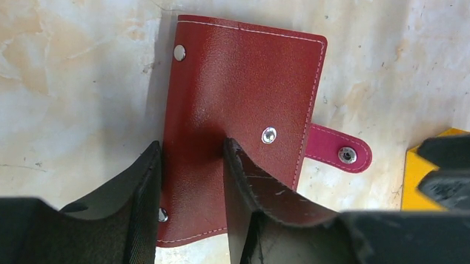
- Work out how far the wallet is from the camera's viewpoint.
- approx. 13.9 cm
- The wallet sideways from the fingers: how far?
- 2.3 cm right
